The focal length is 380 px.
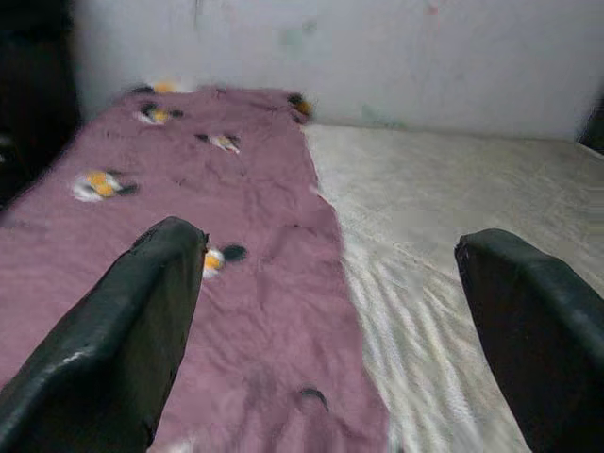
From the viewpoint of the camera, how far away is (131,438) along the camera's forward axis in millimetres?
65

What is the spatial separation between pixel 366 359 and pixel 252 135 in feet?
2.505

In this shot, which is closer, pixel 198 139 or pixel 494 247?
pixel 494 247

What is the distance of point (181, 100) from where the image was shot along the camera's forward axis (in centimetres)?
119.3

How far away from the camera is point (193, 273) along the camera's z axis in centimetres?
9.1

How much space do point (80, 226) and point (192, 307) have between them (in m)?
0.720

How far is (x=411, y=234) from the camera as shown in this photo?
824 millimetres

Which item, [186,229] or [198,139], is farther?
[198,139]

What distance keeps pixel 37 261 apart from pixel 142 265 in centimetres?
68.1

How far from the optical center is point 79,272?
23.86 inches

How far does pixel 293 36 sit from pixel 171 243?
130.0 cm

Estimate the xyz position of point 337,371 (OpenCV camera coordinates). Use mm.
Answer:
(43, 183, 472)

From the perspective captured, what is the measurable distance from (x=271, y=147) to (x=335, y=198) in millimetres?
271

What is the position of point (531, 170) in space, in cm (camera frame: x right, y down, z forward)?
(73.3, -16.6, 122.6)

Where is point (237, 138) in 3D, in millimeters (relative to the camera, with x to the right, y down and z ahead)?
(-184, -237, 1086)

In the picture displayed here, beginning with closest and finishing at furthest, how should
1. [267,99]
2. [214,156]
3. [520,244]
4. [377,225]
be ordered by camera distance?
1. [520,244]
2. [377,225]
3. [214,156]
4. [267,99]

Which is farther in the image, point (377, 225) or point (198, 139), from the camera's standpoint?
point (198, 139)

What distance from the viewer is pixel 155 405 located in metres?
0.073

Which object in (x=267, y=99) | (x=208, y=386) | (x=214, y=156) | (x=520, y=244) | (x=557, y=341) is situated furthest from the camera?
(x=267, y=99)

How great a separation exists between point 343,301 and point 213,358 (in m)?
0.212

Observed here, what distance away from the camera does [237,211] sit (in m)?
0.788

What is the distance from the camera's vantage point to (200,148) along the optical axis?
0.997 metres

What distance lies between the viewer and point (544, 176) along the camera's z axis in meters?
1.199
